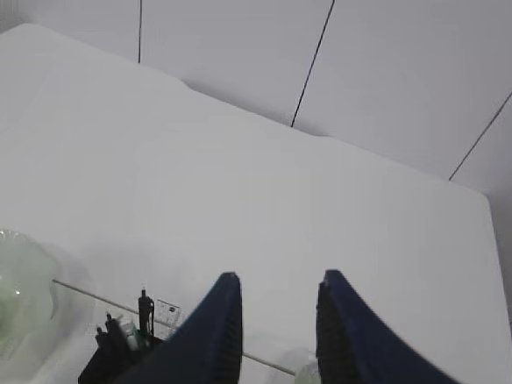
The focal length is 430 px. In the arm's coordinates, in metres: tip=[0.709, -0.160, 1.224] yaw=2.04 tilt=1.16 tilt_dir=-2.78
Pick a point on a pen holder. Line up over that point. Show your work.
Pen holder: pixel (115, 363)
Where the gripper would land: below the picture
Gap right in the picture ≈ -0.078 m
Gap up in the picture ≈ 0.111 m
Picture right, in the arm's axes = (cos(yaw), sin(yaw)) = (cos(2.04), sin(2.04)) = (-0.452, 0.892)
Picture up, in the arm's axes = (-sin(yaw), cos(yaw)) = (-0.892, -0.452)
Move = gap right · picture right + gap up · picture up = -0.078 · (-0.452, 0.892) + 0.111 · (-0.892, -0.452) = (-0.064, -0.120) m
New position = tip + move = (0.709, -0.160) + (-0.064, -0.120) = (0.645, -0.280) m
Length of the move = √((-0.064)² + (-0.120)²) = 0.136 m
Already lined up (within 0.02 m)? 0.136 ≥ 0.02, so no
